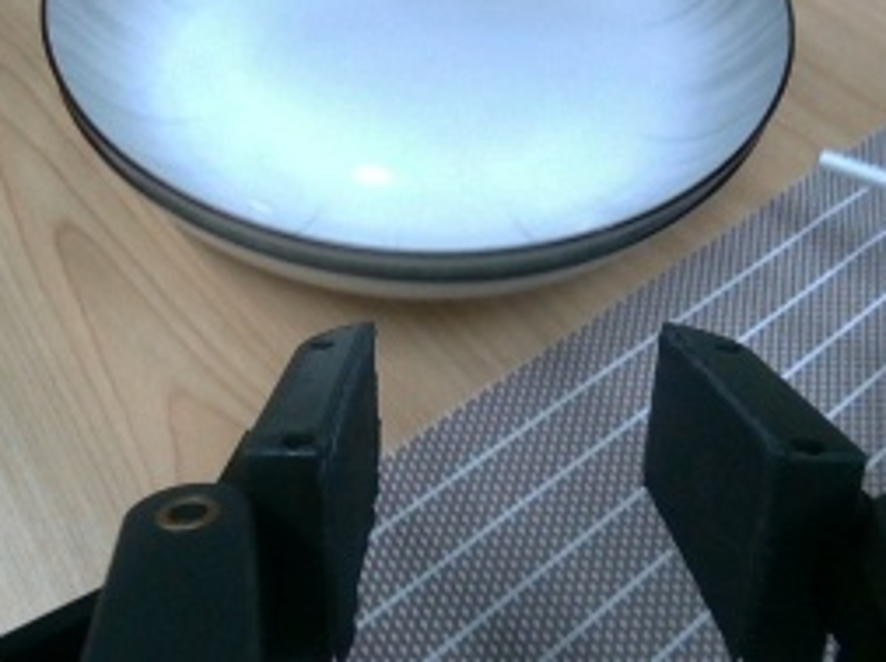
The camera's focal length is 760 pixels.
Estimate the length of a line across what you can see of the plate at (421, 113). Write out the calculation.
Physical size: about 14.7 cm
Edges: (71, 113), (768, 113)
Apparent size = 768 - 71 = 697 px
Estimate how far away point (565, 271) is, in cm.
15.4
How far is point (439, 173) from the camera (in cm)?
18.8
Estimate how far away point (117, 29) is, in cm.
19.1
